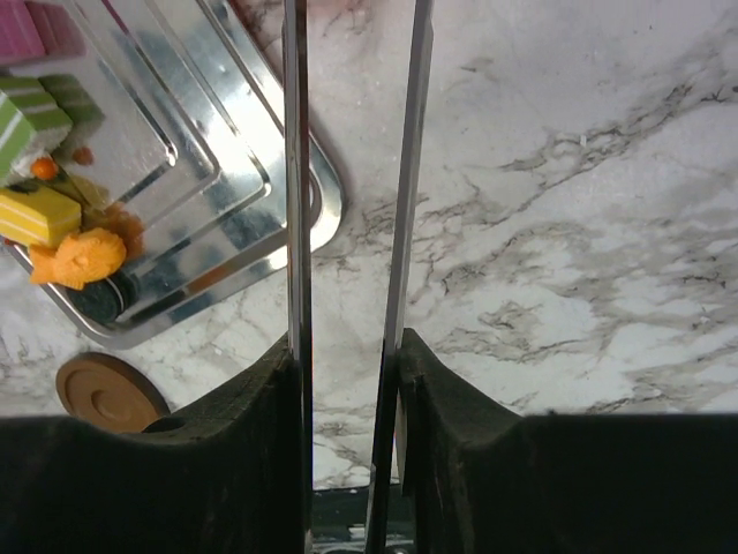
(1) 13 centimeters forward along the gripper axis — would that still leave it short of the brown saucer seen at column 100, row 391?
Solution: No.
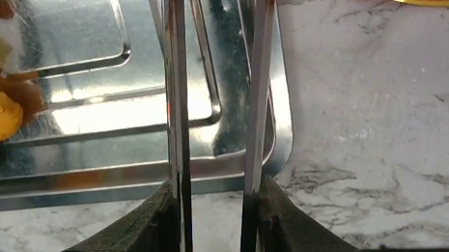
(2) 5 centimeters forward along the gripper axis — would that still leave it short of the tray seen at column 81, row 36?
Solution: Yes.
